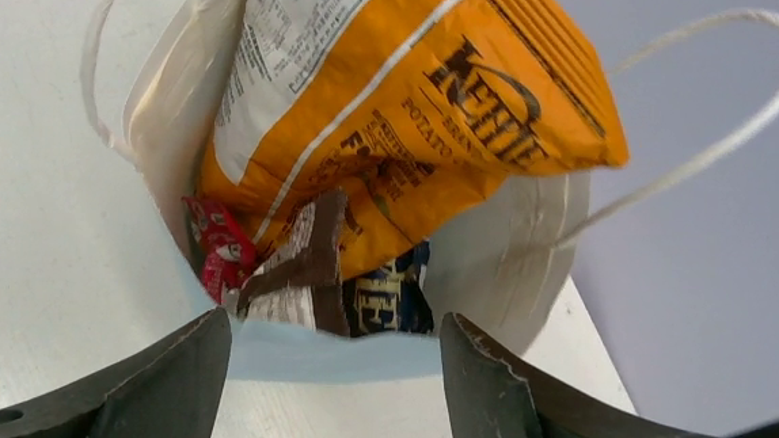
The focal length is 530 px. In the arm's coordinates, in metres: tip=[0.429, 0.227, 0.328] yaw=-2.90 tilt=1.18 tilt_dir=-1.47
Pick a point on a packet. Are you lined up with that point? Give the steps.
Packet: at (409, 73)
Spot straight below the gripper: (288, 346)
Error right in the picture ≈ 0.031 m
Error up in the picture ≈ 0.097 m
Picture right, in the arm's axes = (cos(yaw), sin(yaw)) = (cos(-2.90), sin(-2.90)) = (-0.971, -0.239)
Picture up, in the arm's axes = (-sin(yaw), cos(yaw)) = (0.239, -0.971)
Move = error right × picture right + error up × picture up = 0.031 × (-0.971, -0.239) + 0.097 × (0.239, -0.971) = (-0.007, -0.102) m
Goal = tip + move = (0.429, 0.227) + (-0.007, -0.102) = (0.422, 0.125) m
Distance to move = √((-0.007)² + (-0.102)²) = 0.102 m
Lined up (within 0.02 m)? 0.102 ≥ 0.02, so no
